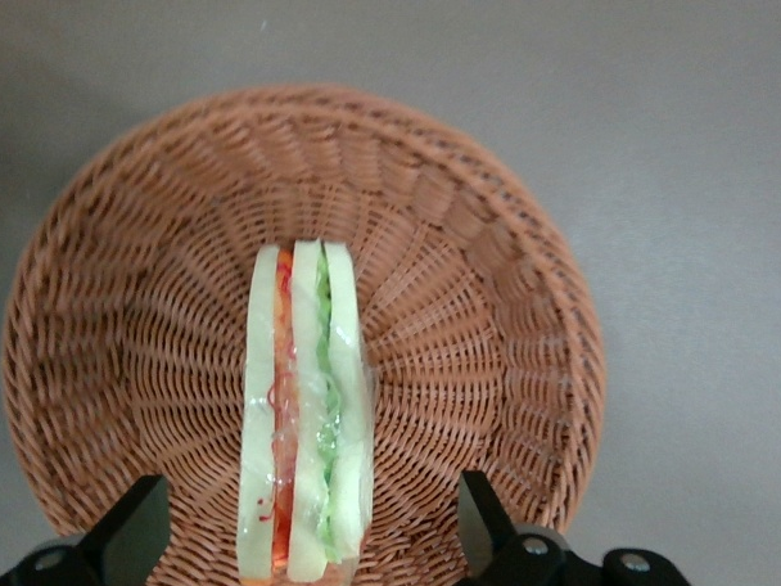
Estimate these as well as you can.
Q1. If an object at the centre and the basket at <121, 321> were listed from right to left, would the basket at <121, 321> be listed after or before the centre object?
[A] after [B] before
A1. A

Q2. Suppose the image is mirrored so that its top and bottom trade places. Is the basket at <121, 321> then on the right or left side?
[A] left [B] right
A2. A

